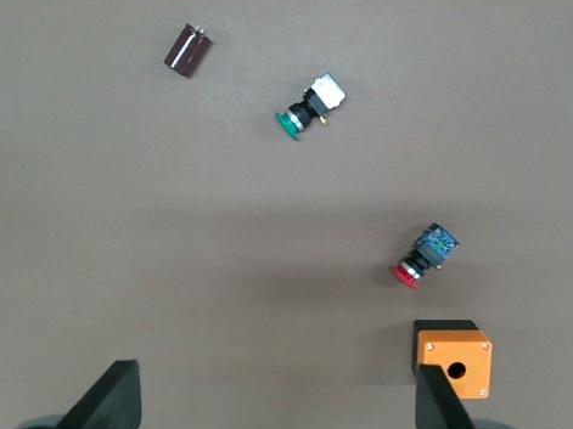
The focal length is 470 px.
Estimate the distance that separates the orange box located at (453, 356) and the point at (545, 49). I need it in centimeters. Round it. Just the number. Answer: 37
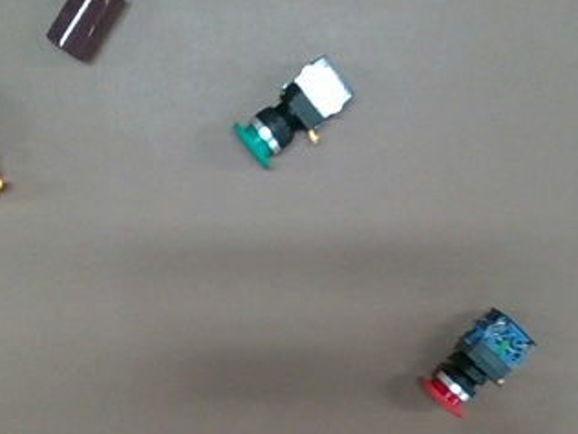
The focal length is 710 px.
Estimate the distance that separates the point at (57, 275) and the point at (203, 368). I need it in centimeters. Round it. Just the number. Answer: 13
